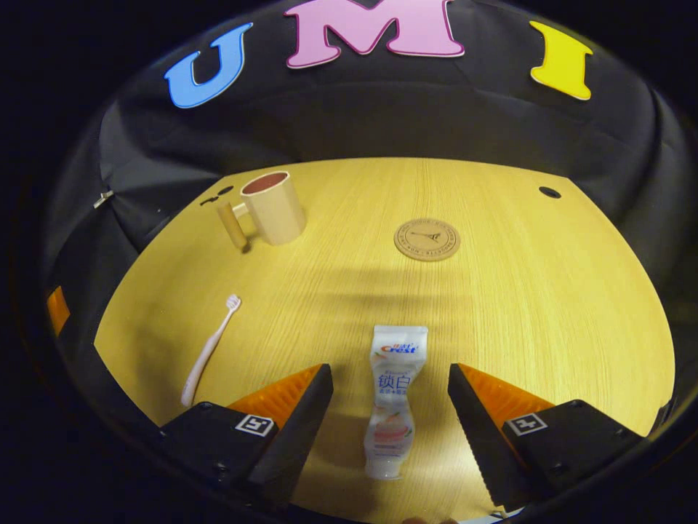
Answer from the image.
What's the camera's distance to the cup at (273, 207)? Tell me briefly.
Around 308 millimeters.

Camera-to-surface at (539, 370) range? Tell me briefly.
147 millimeters, roughly.

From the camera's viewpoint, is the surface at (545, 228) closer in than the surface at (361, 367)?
No

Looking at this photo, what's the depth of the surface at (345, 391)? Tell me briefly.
184 millimeters or so.

